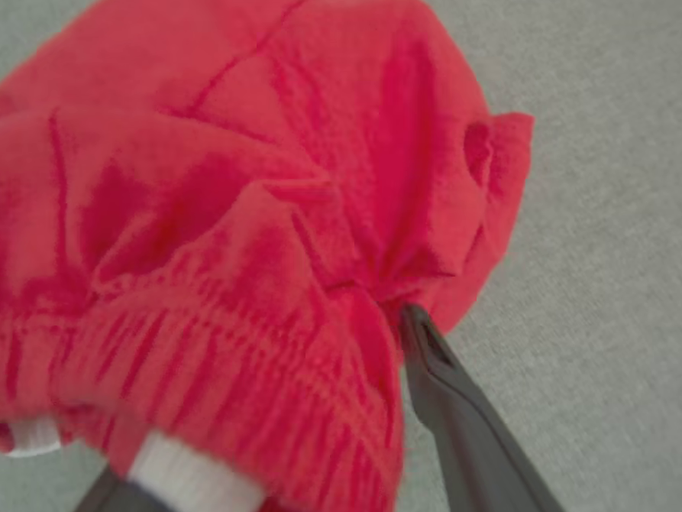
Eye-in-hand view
The z-distance from the camera to the surface at (550, 235) is 139 mm.
The camera is separated from the surface at (576, 106) by 153 mm.
The picture puts the surface at (553, 241) at a depth of 138 mm.
Relative to the camera, the surface at (565, 108) sits at a depth of 152 mm.
